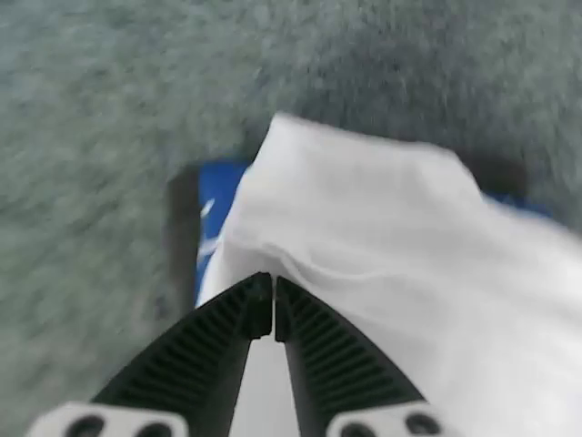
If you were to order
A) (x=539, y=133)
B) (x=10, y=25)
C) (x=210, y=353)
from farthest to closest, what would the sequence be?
(x=539, y=133), (x=10, y=25), (x=210, y=353)

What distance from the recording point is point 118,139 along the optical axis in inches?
7.64

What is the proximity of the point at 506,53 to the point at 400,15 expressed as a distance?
0.060m

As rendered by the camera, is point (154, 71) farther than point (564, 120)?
No

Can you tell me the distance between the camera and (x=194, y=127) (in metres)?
0.198

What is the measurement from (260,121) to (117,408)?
153mm

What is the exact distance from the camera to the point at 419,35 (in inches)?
8.31

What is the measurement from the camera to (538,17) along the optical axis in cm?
21.9

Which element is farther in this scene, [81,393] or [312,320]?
[81,393]

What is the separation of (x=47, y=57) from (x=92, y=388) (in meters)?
0.156

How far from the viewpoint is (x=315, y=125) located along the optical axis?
0.205 m

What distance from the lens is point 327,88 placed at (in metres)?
0.206

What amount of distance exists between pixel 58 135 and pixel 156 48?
2.40 inches

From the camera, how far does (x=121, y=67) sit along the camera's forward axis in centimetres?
19.4

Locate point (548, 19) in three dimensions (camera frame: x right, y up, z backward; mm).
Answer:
(134, 107, -220)

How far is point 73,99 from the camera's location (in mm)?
191

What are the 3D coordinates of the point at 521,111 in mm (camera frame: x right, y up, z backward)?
(118, 57, -219)
